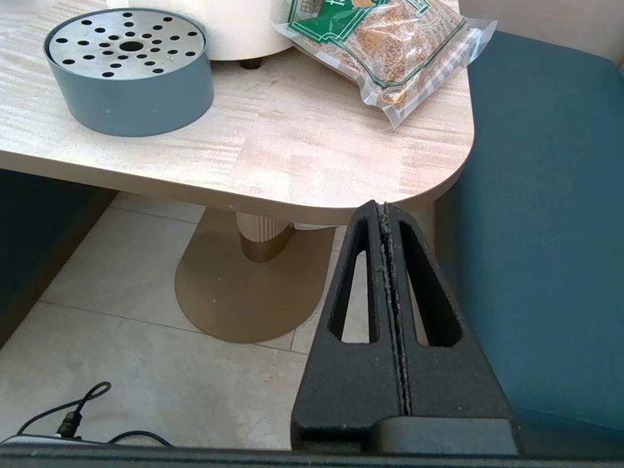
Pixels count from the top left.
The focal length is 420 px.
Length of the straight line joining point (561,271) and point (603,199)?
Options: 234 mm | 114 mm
234 mm
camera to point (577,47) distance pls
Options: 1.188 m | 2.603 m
1.188 m
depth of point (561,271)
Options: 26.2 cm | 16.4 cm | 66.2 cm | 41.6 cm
66.2 cm
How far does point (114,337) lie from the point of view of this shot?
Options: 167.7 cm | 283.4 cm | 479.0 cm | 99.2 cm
99.2 cm
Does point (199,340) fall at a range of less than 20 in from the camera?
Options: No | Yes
No
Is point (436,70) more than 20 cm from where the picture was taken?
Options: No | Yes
Yes
